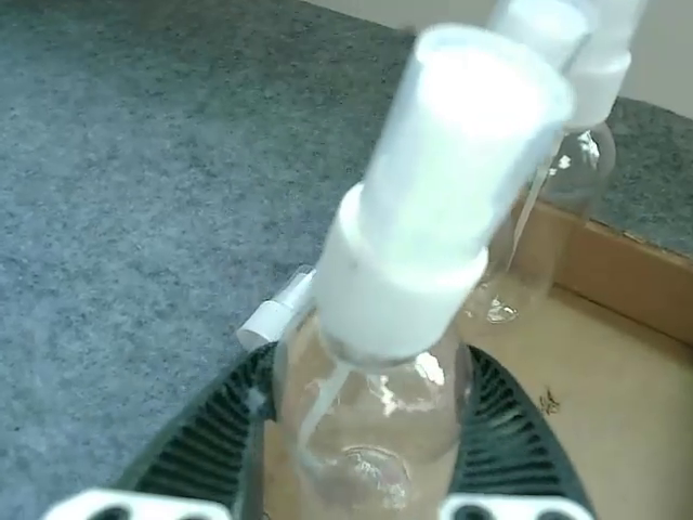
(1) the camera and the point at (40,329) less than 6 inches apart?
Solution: no
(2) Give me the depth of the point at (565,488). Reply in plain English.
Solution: 3.1 inches from the camera.
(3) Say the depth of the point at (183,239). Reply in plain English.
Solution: 9.4 inches or so.
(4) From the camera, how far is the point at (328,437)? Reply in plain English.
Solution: Roughly 4.3 inches.
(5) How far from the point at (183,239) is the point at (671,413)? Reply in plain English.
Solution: 8.8 inches
